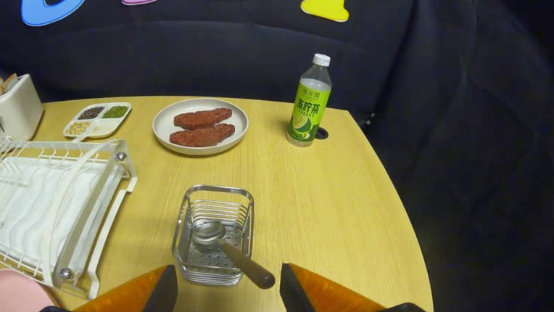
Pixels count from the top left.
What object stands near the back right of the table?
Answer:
A bottle with a green label
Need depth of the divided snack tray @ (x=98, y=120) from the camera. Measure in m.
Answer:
Measured from the camera, the divided snack tray @ (x=98, y=120) is 0.426 m away.
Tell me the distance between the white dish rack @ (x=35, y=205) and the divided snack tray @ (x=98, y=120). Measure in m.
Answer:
Going straight from the white dish rack @ (x=35, y=205) to the divided snack tray @ (x=98, y=120) covers 0.276 m.
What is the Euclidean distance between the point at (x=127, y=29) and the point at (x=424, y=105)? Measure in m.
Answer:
From the point at (x=127, y=29) to the point at (x=424, y=105) it is 0.946 m.
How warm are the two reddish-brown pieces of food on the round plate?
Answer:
The photo can't show their temperature, so I can't tell.
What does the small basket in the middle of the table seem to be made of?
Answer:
Shiny metal
